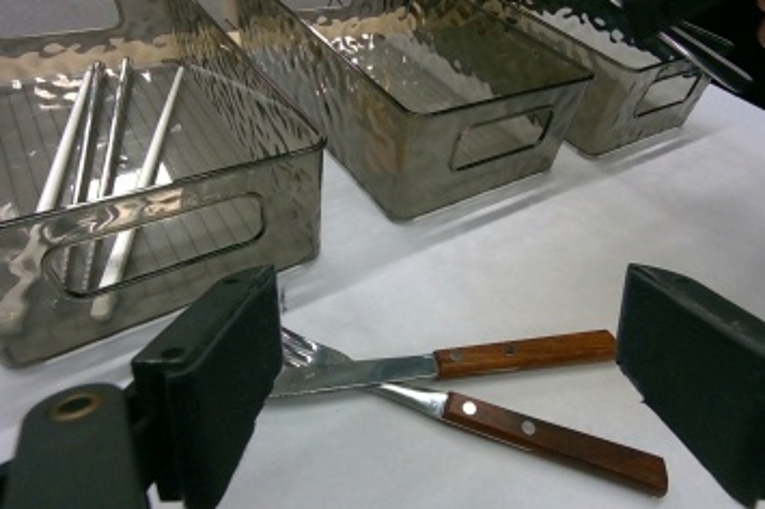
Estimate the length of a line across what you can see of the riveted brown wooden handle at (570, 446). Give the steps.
Real size ≈ 9.6 cm
Endpoints: (448, 403), (667, 480)
Size in pixels = sqrt((667 - 448)^2 + (480 - 403)^2) = 232 px
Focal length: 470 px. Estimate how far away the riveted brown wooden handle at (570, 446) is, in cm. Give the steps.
Distance = focal length * real size / size in pixels = 470 * 9.6 / 232 = 19.4 cm
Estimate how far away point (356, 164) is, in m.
0.31
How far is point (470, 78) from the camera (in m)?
0.40
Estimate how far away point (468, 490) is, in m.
0.19
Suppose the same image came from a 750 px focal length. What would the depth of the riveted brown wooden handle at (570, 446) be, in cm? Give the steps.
Distance = focal length * real size / size in pixels = 750 * 9.6 / 232 = 31.0 cm
